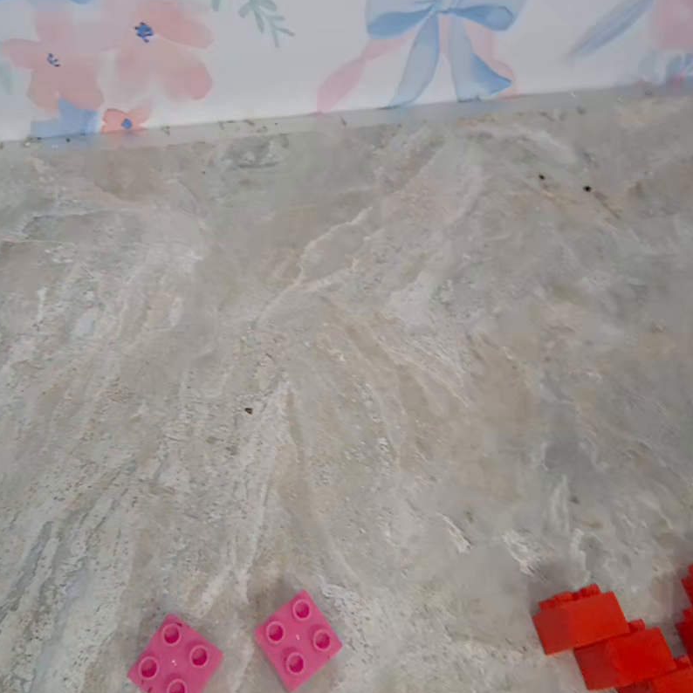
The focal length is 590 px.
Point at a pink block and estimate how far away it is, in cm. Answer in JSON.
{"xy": [174, 670], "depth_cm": 26.8}
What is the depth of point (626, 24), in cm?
52.9
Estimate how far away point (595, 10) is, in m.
0.51
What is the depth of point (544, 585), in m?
0.33
